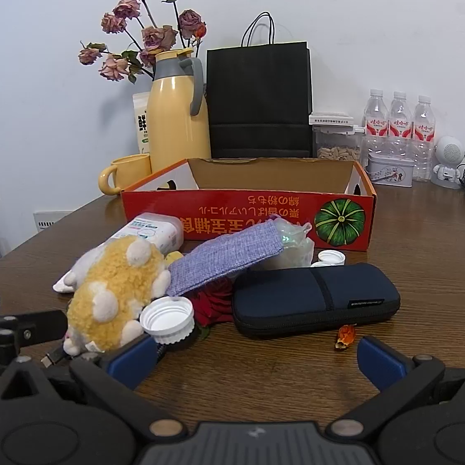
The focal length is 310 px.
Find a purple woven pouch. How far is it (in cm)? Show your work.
Position in the image: (221, 256)
Opposite edges: (171, 277), (278, 233)
Apparent size = sqrt((278 - 171)**2 + (277 - 233)**2) = 116 px
Real size ~ 9.4 cm
Distance from the camera = focal length * real size / apparent size = 310 * 9.4 / 116 = 25.1 cm
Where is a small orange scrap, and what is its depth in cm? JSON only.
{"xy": [345, 333], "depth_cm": 22.2}
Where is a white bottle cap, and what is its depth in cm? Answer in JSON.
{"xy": [166, 320], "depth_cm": 21.0}
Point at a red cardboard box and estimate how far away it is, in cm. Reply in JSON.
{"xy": [221, 196], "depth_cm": 35.8}
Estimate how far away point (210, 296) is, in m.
0.244
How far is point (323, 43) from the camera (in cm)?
62.7
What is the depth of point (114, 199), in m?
0.619
